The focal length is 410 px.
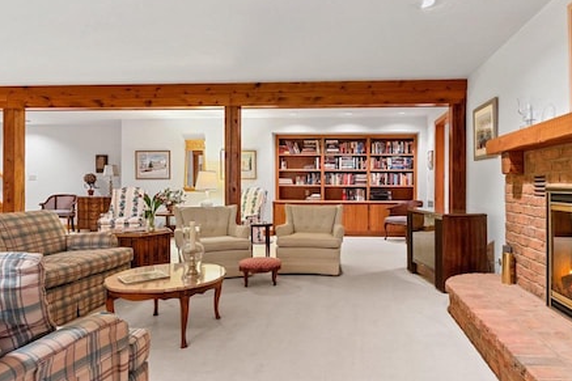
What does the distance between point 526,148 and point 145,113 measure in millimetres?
6724

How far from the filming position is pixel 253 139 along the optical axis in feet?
27.4

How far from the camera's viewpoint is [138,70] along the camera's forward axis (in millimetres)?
4849

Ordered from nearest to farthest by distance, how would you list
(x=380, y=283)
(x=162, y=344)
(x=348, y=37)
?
(x=162, y=344), (x=348, y=37), (x=380, y=283)

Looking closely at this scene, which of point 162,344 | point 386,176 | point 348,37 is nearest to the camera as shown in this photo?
point 162,344

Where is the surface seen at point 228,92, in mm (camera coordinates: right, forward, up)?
(-727, 5404, 1276)

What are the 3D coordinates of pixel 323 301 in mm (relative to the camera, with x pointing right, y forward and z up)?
(362, 3808, -1025)

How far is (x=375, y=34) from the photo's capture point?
3433mm

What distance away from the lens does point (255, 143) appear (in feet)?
27.4

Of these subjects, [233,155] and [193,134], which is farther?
[193,134]

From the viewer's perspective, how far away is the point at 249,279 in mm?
4776

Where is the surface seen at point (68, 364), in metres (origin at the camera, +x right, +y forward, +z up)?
(-0.73, 1.50, -0.59)

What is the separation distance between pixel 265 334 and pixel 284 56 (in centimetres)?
268

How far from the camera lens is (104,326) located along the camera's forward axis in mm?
1682

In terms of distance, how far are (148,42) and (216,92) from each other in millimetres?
1617

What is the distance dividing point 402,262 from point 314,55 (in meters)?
3.02

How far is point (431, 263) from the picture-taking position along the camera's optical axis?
14.0ft

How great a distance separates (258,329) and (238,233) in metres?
2.00

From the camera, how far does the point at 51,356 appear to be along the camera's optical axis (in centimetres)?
144

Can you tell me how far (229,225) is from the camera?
523 centimetres

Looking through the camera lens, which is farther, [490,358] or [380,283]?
[380,283]

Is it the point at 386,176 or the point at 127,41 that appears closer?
the point at 127,41

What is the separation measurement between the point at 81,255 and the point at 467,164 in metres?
4.23
